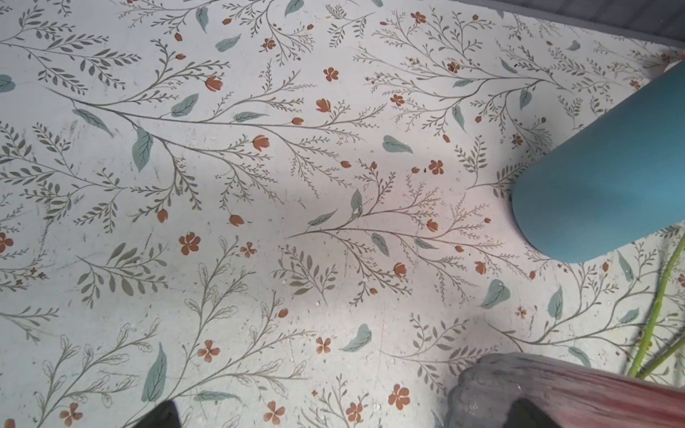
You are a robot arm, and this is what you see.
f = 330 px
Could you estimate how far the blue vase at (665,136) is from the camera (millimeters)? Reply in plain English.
From where the picture was taken, the blue vase at (665,136) is about 205 millimeters away.

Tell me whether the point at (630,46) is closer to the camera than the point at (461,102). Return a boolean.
false

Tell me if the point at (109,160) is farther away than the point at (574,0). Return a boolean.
false

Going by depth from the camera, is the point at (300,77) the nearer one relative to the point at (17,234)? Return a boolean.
false

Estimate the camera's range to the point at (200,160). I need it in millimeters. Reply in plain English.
Along the camera's viewing axis, the point at (200,160) is 293 millimeters out.

